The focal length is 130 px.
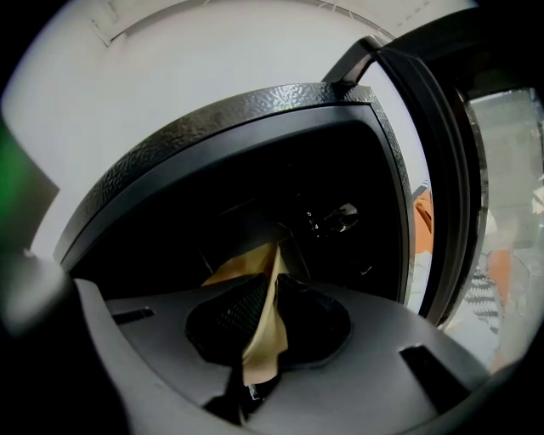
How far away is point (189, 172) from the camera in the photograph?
0.053m

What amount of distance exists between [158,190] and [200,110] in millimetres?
46

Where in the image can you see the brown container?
(231, 269)

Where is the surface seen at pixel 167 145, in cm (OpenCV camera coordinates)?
(-5.2, -3.4, 4.8)

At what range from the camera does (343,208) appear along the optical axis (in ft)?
0.388

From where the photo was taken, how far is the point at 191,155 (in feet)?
0.171

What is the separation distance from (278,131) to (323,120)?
30 millimetres

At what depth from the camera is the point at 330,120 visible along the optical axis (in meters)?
0.063

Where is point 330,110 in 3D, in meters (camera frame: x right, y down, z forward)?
(0.035, -0.064, 0.062)

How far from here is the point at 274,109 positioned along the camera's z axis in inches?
2.21

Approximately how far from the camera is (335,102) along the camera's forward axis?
0.202 ft

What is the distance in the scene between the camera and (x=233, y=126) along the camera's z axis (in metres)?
0.054

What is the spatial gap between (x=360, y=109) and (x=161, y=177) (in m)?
0.130

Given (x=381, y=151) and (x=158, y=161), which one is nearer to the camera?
(x=158, y=161)

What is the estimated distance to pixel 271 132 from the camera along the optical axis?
58 millimetres

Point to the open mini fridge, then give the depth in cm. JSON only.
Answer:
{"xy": [256, 127], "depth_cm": 5.6}

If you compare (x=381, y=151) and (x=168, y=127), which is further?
(x=381, y=151)

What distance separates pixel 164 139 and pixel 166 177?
2.0 cm
